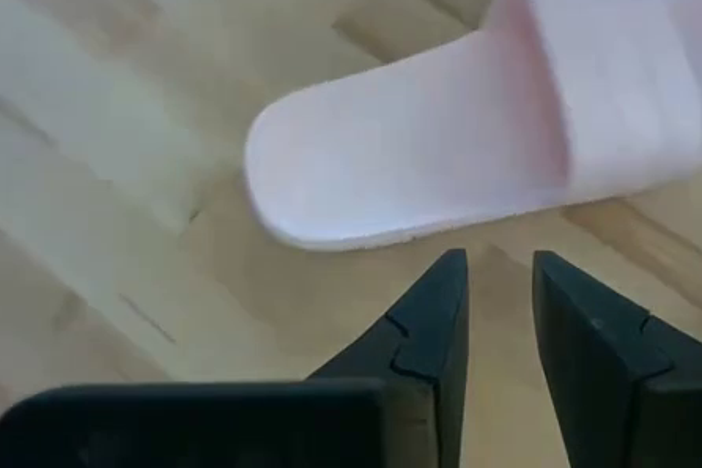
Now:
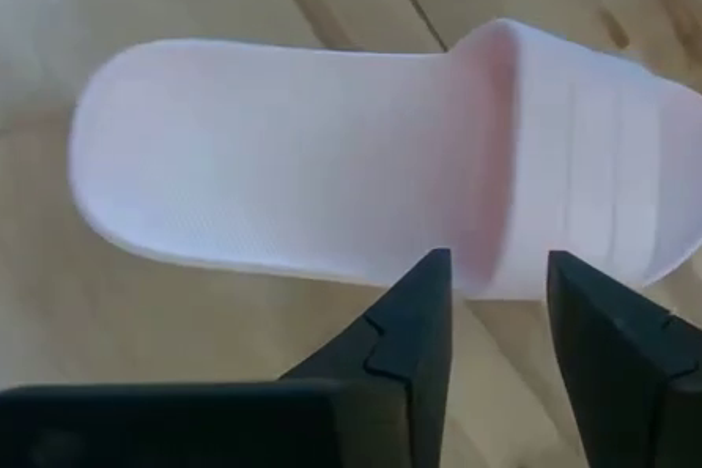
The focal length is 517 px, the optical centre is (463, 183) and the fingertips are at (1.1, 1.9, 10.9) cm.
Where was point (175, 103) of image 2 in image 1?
[304, 138]
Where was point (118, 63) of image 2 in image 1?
[257, 128]
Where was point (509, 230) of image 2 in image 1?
[572, 146]
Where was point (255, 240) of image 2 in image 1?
[397, 211]
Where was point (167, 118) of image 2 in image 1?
[304, 151]
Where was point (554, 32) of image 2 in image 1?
out of view
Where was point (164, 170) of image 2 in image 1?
[318, 187]
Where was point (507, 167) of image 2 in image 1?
[555, 96]
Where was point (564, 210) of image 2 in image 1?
[613, 114]
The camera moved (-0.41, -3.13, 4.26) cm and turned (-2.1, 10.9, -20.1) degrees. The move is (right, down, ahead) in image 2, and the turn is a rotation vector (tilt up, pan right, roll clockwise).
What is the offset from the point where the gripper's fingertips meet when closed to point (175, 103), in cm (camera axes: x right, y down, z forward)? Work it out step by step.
Match in image 1: (304, 138)
Lens distortion: small
Corrected for the turn = (304, 138) rotated by (2.1, -10.9, 20.1) degrees = (221, 40)
Shift in y = 40 - 103 = -63 px
Pixels from centre = 40 - 183 = -143 px
Depth = (focal length * move down - pixels from centre * move ahead) / shift = (517 * (-3.13) - (-143) * 4.26) / (-63) = (-1618.21 - (-609.18)) / (-63) = -1009.03 / (-63) = 16.0 cm
Right of the camera = (x - centre x) * depth / focal length = (175 - 463) * 16.0 / 517 = -8.9 cm
Down from the camera = (y - centre y) * depth / focal length = (103 - 183) * 16.0 / 517 = -2.5 cm
Offset = (right, down, depth) - fingertips = (-8.9, -2.5, 16.0) - (1.1, 1.9, 10.9) = (-10.0, -4.4, 5.1) cm
If I closed now, would that point be between the fingertips? no
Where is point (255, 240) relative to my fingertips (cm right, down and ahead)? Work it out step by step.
Match in image 1: (397, 211)
Lens distortion: small
Corrected for the turn = (397, 211) rotated by (2.1, -10.9, 20.1) degrees = (293, 150)
Shift in y = 150 - 240 = -90 px
Pixels from centre = 150 - 183 = -33 px
Depth = (focal length * move down - pixels from centre * move ahead) / shift = (517 * (-3.13) - (-33) * 4.26) / (-90) = (-1618.21 - (-140.58)) / (-90) = -1477.63 / (-90) = 16.4 cm
Right of the camera = (x - centre x) * depth / focal length = (255 - 463) * 16.4 / 517 = -6.6 cm
Down from the camera = (y - centre y) * depth / focal length = (240 - 183) * 16.4 / 517 = 1.8 cm
Offset = (right, down, depth) - fingertips = (-6.6, 1.8, 16.4) - (1.1, 1.9, 10.9) = (-7.7, -0.1, 5.5) cm
If I closed now, would that point be between the fingertips? no
